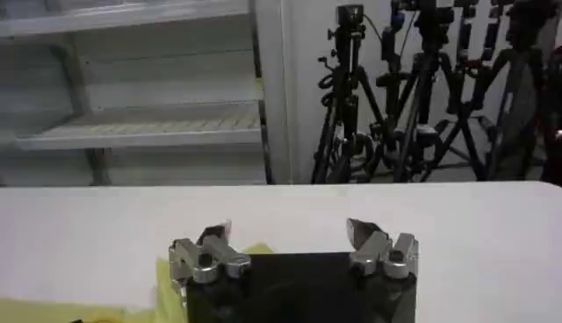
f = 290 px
Could you estimate how far the point at (x=414, y=145) is from the camera? A rough figure will do. Reply in plain English.
Close to 999 millimeters.

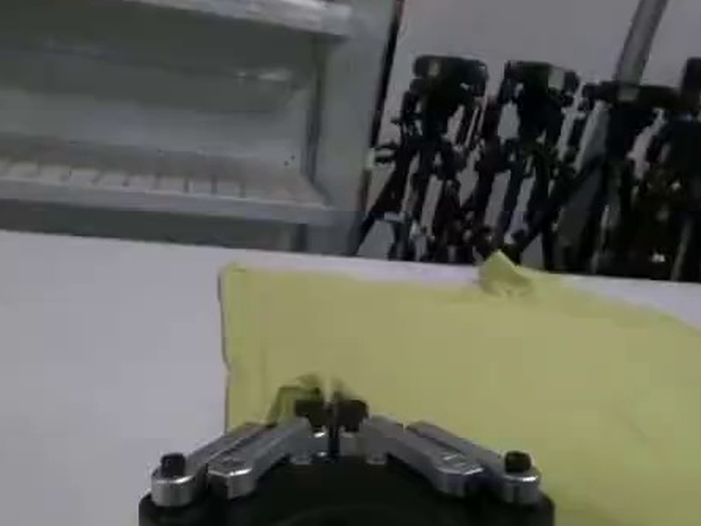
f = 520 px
Could you estimate how far the point at (x=396, y=77) is from the camera? A rough figure will do. Reply in plain English.
Close to 1572 millimeters.

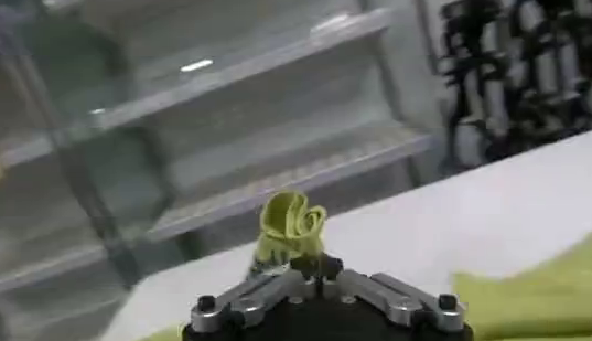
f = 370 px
Could you estimate how far the point at (x=464, y=191) is from the camera? A rough figure will do. Reply in plain English.
Close to 545 millimeters.

